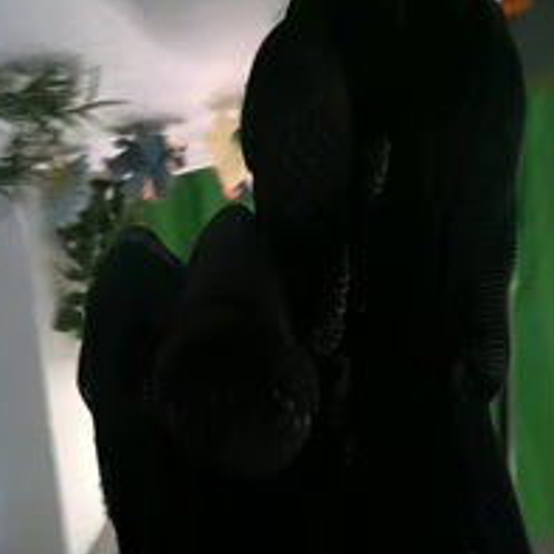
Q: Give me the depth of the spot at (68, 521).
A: 3.02 m
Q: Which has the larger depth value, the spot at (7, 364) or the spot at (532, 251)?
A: the spot at (7, 364)
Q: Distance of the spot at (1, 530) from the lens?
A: 2.96 m
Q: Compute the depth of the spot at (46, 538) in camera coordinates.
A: 2.96 m
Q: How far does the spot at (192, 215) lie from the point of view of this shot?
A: 1.53 m
